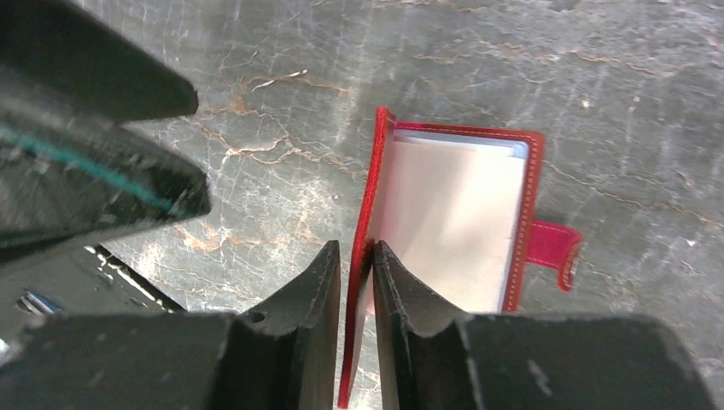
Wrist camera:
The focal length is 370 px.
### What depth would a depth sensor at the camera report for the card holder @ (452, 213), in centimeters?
around 18.0 cm

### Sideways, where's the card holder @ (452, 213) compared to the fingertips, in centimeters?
right by 4.7 cm

